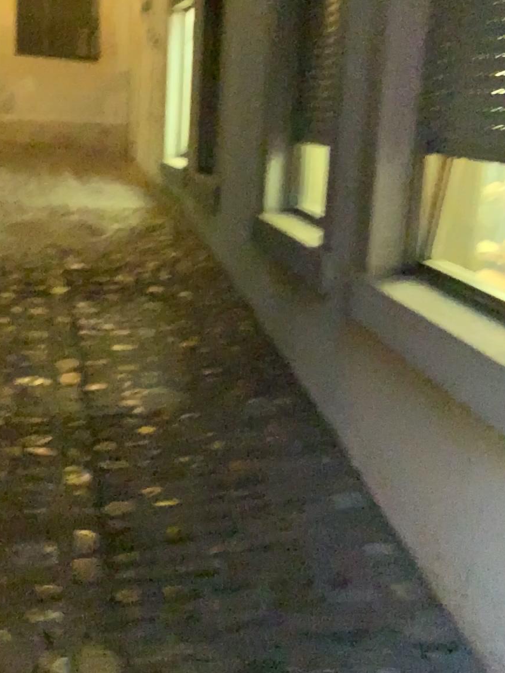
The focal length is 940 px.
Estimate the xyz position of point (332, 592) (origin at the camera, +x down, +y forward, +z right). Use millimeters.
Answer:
(585, 2195, 184)

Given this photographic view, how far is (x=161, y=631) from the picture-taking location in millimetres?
2035

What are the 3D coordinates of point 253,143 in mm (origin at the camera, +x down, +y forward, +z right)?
(-859, 4131, 5)

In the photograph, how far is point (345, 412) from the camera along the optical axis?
2.73 m

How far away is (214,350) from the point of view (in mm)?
3769

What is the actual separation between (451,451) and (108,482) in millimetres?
1067

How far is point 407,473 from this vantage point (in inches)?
89.6

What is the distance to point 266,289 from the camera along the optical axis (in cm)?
375

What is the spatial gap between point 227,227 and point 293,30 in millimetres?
1277

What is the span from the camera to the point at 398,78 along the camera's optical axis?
2.54 m

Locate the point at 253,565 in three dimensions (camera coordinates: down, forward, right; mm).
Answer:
(550, 2293, 2)

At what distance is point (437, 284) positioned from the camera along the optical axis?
101 inches

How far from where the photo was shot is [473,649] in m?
1.93

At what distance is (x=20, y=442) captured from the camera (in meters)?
2.87

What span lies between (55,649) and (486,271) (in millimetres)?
1225
